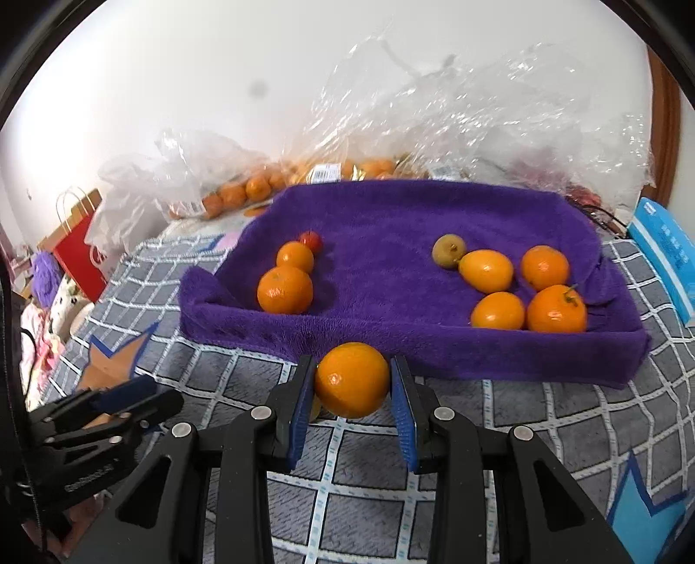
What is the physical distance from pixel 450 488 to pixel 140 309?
33.1cm

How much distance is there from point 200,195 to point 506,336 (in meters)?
0.359

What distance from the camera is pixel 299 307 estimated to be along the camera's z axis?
18.2cm

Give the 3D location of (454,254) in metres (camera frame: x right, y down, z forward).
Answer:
(0.078, -0.032, 0.194)

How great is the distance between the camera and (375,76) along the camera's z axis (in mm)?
259

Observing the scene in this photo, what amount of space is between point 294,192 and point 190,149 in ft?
0.513

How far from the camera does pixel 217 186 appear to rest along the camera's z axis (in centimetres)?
30.2

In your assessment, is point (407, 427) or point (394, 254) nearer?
point (407, 427)

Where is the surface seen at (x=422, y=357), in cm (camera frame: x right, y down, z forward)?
(3.8, 3.4, 14.0)

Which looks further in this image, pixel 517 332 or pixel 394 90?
pixel 394 90

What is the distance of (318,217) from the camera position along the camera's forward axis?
28.5cm

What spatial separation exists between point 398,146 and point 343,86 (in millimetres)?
116

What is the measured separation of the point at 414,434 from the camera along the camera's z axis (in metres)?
0.070

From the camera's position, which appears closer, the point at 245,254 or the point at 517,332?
the point at 517,332

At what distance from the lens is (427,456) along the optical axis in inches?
2.49

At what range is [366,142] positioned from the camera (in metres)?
0.324

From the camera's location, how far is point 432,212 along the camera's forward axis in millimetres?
272

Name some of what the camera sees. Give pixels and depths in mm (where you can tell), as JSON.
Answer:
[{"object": "greenish-brown fruit", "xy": [448, 250], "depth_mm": 195}, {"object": "blue box", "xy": [669, 256]}, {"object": "small red fruit", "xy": [311, 240], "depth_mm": 235}, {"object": "purple towel", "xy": [391, 226], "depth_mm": 265}]
